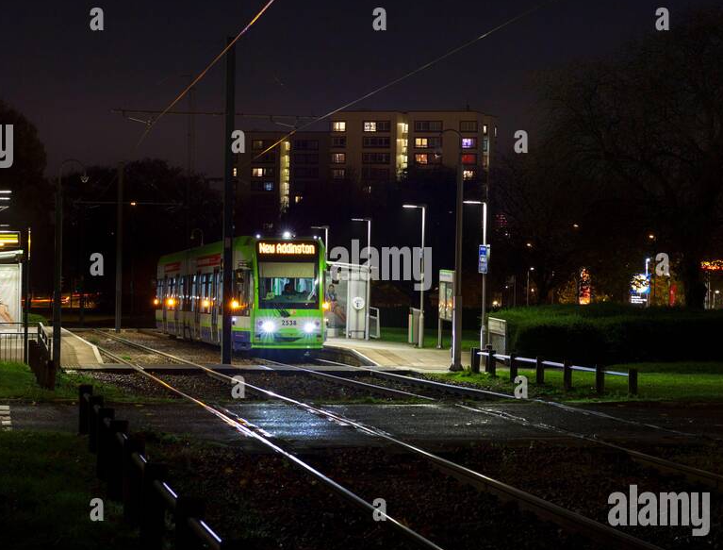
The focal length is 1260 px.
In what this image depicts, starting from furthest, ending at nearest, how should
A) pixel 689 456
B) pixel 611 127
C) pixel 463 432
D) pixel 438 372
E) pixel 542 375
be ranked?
pixel 611 127 → pixel 438 372 → pixel 542 375 → pixel 463 432 → pixel 689 456

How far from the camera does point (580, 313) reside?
4212 centimetres

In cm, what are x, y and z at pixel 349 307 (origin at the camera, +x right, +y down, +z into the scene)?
(-53, 138, 5418)

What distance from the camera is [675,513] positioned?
1252 cm

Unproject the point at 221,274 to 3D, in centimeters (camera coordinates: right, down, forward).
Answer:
(-463, -3, 4156)

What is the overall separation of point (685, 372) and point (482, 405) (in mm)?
13268

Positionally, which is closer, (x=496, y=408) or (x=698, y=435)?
(x=698, y=435)

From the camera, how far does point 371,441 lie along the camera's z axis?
18.6 m

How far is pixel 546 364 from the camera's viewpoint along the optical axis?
32286mm

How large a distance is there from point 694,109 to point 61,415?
103 feet

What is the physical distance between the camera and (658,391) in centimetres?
2891

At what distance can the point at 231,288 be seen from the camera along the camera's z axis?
121 feet

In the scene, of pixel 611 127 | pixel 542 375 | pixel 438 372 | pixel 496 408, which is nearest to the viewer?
pixel 496 408

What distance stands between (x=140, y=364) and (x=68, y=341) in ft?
47.2

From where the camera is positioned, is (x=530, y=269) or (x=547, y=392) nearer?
(x=547, y=392)

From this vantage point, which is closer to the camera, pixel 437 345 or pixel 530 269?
pixel 437 345

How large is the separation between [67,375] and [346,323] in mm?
25138

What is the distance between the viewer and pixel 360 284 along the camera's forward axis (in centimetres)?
5470

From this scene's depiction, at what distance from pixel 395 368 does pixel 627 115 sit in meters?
15.9

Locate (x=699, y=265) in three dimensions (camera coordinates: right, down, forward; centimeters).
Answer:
(1282, -36, 4746)

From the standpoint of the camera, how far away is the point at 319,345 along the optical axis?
4142 centimetres

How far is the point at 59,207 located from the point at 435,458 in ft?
62.2

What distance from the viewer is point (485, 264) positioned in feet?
128
